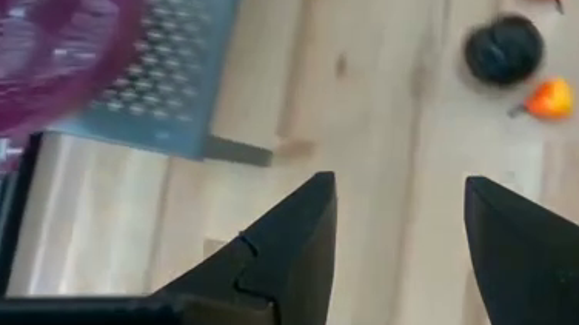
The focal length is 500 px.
Q1. If someone pokes the right side of the dark ball at (502, 46) from the camera's perspective, does it slide closer or farther with respect to the colander at (10, 5)?
A1. closer

Q2. To centre the colander at (10, 5), which direction would be productive to pan, right or left?
A2. left

